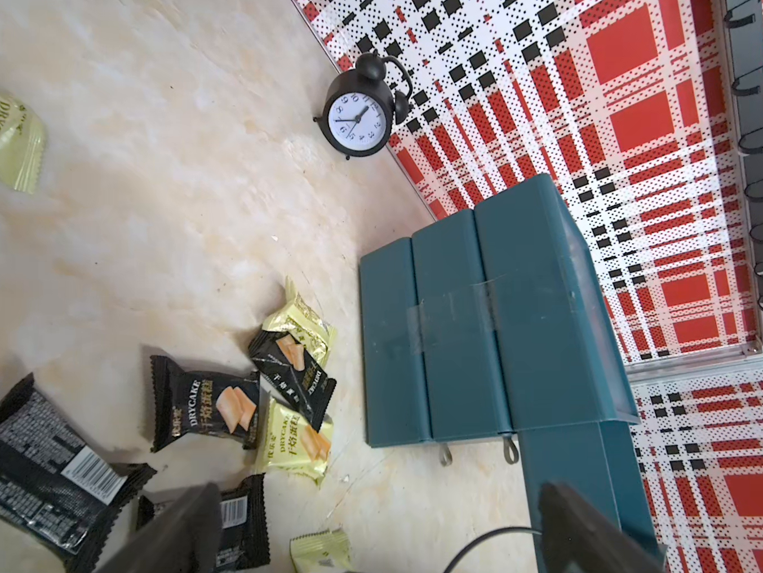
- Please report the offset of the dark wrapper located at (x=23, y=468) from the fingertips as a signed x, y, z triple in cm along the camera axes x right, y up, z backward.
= (-16.2, -2.6, -7.9)
